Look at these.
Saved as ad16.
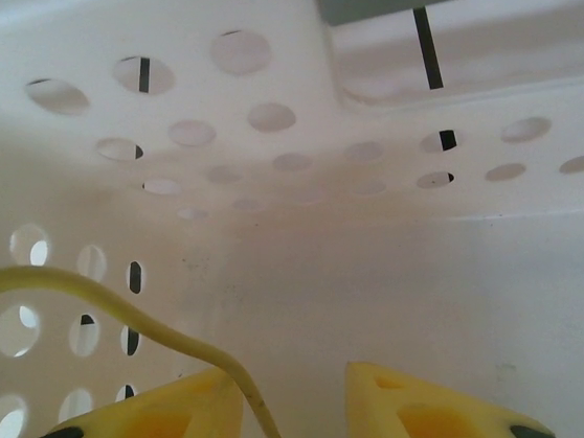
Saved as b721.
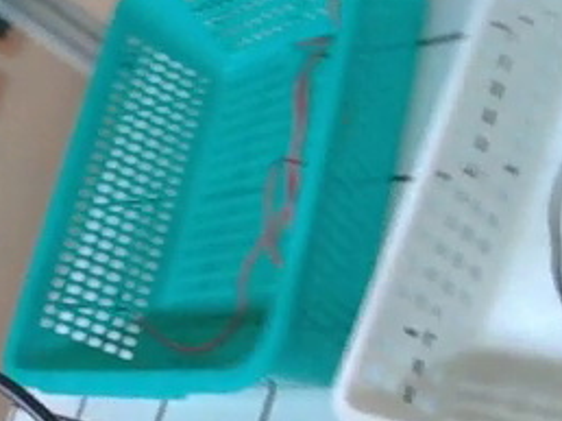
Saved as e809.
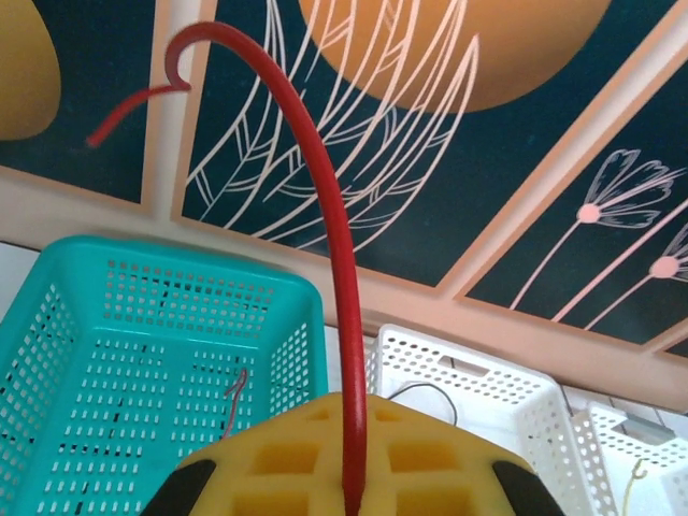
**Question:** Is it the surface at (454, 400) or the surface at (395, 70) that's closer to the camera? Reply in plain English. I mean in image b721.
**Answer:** Of the surface at (454, 400) and the surface at (395, 70), the camera is closer to the surface at (454, 400).

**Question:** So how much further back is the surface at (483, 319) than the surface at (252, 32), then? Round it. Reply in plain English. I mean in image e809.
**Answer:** The depth gap between the surface at (252, 32) and the farther surface at (483, 319) is 25 centimetres.

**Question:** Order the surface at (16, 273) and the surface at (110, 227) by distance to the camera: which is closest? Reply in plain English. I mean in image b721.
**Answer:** In the comparison between the surface at (16, 273) and the surface at (110, 227), the closer to the camera is the surface at (110, 227).

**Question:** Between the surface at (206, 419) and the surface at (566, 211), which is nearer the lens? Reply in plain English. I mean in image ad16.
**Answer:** Between the surface at (566, 211) and the surface at (206, 419), the one that comes first in depth is the surface at (206, 419).

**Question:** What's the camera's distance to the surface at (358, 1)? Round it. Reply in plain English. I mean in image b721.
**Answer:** The picture puts the surface at (358, 1) at a depth of 50 centimetres.

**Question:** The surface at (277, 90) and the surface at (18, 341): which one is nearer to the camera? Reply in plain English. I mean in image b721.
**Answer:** Between the surface at (277, 90) and the surface at (18, 341), the lens is nearest to the surface at (18, 341).

